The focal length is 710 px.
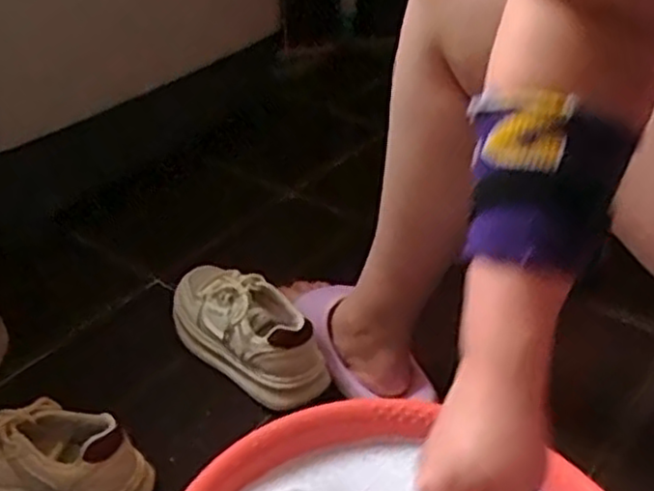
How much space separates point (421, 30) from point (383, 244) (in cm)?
21.2

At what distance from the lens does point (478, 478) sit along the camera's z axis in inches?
15.44

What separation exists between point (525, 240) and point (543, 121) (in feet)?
0.210

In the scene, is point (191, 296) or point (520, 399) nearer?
point (520, 399)

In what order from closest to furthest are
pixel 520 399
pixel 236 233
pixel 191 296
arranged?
pixel 520 399 → pixel 191 296 → pixel 236 233

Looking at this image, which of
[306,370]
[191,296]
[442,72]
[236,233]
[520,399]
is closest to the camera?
[520,399]

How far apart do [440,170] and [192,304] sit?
1.219ft

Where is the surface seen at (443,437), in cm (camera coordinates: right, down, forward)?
(6.6, 11.0, 41.3)

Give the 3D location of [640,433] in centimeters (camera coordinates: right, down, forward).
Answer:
(33.3, 20.1, 79.1)

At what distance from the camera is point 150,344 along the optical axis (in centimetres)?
91.8

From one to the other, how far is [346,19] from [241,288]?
2.877ft

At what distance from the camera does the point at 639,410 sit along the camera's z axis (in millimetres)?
796

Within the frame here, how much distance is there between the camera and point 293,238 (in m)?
1.131

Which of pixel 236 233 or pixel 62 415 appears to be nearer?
pixel 62 415

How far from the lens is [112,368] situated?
2.922ft

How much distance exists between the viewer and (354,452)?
0.633 meters

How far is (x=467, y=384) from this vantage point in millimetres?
410

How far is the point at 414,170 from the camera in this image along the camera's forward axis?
2.170 ft

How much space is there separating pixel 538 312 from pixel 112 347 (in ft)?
2.136

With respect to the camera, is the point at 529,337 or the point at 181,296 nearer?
the point at 529,337

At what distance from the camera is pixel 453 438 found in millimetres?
405

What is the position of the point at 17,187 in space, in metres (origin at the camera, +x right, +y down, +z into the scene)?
(-0.465, -0.088, 1.030)

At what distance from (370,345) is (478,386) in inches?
15.14
